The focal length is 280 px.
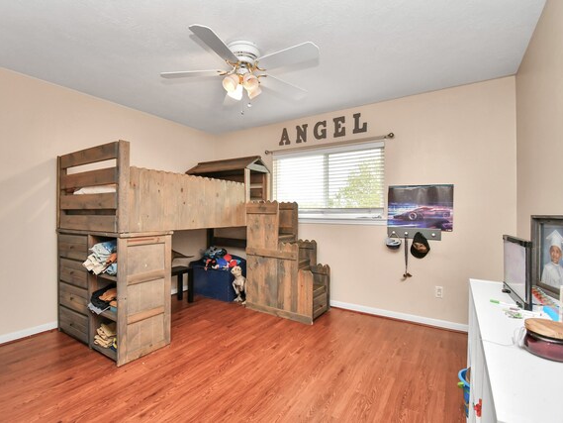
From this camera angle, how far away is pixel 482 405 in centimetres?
111

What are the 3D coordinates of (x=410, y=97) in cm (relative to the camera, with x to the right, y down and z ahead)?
(143, -127, 322)

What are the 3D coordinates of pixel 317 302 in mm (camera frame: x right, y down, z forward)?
(402, 1051, 3266)

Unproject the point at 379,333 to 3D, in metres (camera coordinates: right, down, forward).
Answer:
(0.99, 1.25, 2.93)

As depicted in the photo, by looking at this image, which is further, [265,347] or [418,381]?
[265,347]

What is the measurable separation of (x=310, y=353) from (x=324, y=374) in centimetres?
33

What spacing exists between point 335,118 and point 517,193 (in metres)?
2.04

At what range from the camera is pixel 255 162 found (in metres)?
3.92

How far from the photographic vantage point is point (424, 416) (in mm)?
1761

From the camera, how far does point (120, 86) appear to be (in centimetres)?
284

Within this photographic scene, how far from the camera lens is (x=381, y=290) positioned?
3371 millimetres

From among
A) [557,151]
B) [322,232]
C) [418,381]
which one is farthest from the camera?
[322,232]

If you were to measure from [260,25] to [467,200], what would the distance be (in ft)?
8.40

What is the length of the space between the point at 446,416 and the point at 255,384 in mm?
1216

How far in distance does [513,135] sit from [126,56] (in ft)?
11.7

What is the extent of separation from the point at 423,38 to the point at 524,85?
40.5 inches

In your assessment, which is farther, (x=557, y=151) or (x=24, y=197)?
(x=24, y=197)

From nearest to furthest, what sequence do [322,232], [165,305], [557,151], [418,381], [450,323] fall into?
[557,151] < [418,381] < [165,305] < [450,323] < [322,232]

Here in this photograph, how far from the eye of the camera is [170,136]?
401 centimetres

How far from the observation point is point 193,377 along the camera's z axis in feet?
6.77

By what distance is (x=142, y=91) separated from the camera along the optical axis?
117 inches

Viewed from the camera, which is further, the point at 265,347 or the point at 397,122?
the point at 397,122

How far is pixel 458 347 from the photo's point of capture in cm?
265
